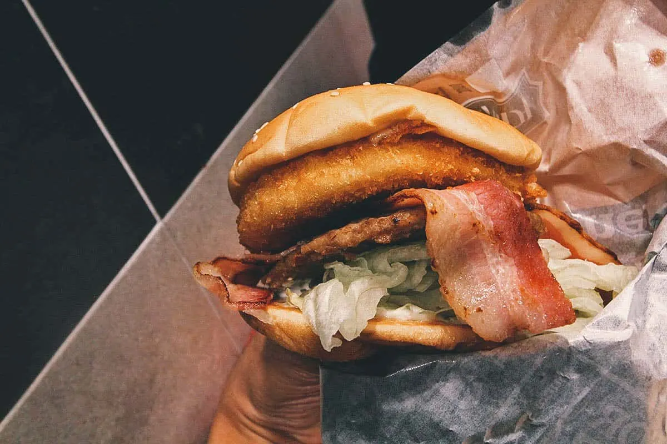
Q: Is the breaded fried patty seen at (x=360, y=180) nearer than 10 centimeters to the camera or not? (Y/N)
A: N.
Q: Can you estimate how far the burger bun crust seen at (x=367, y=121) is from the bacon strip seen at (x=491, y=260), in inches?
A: 2.3 inches.
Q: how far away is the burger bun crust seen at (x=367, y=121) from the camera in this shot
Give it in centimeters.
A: 18.9 centimeters.
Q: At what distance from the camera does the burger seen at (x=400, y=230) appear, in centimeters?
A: 19.4 centimeters.
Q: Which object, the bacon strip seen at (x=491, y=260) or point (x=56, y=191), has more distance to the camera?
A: Point (x=56, y=191).
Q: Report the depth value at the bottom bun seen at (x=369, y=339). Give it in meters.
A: 0.196 meters.
